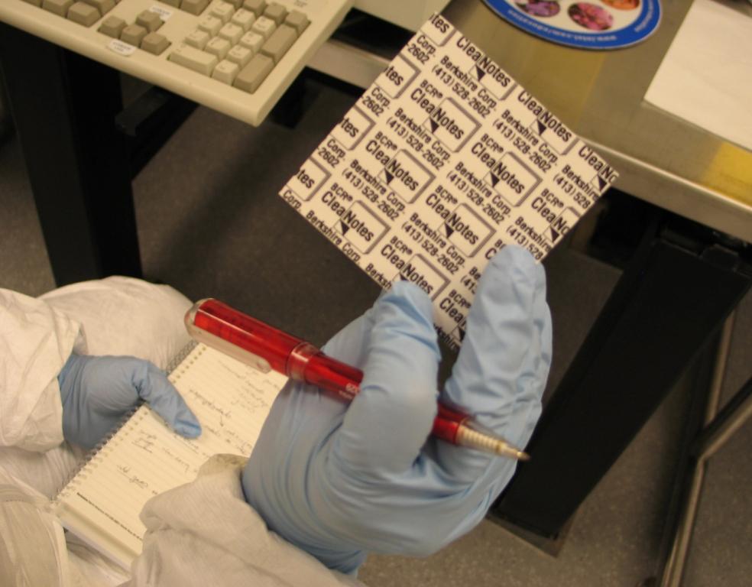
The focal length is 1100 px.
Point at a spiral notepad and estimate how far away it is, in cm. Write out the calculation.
Location: (165, 450)
Edges: (73, 533), (254, 370)
Span in the image = sqrt((254 - 73)^2 + (533 - 370)^2) = 244 px
True span: about 13.2 cm
Distance from the camera = focal length * true span / span in the image = 1100 * 13.2 / 244 = 59.5 cm
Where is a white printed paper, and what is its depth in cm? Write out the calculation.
Location: (445, 173)
Edges: (284, 199), (587, 146)
Span in the image = sqrt((587 - 284)^2 + (199 - 146)^2) = 308 px
True span: about 13.0 cm
Distance from the camera = focal length * true span / span in the image = 1100 * 13.0 / 308 = 46.4 cm
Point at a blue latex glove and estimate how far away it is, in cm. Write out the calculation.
Location: (393, 419)
Edges: (286, 538), (545, 290)
Span in the image = sqrt((545 - 286)^2 + (538 - 290)^2) = 359 px
True span: about 14.4 cm
Distance from the camera = focal length * true span / span in the image = 1100 * 14.4 / 359 = 44.1 cm
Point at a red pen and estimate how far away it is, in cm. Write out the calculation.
Location: (313, 368)
Edges: (188, 313), (527, 457)
Span in the image = sqrt((527 - 188)^2 + (457 - 313)^2) = 368 px
True span: about 15.2 cm
Distance from the camera = focal length * true span / span in the image = 1100 * 15.2 / 368 = 45.4 cm
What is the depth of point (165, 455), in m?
0.590
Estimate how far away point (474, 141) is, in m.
0.463
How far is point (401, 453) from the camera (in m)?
0.418
